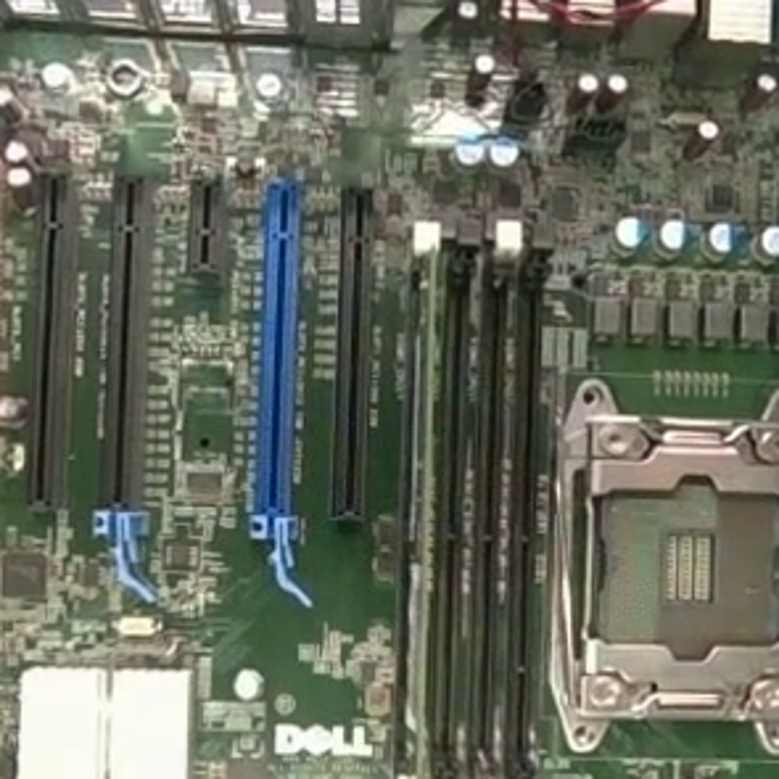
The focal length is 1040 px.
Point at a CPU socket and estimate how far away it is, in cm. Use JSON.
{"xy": [693, 598], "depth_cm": 29.1}
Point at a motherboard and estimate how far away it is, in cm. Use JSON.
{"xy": [497, 360], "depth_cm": 29.0}
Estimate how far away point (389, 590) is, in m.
0.29
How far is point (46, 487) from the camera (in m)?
0.28
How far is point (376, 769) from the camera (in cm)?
28.7
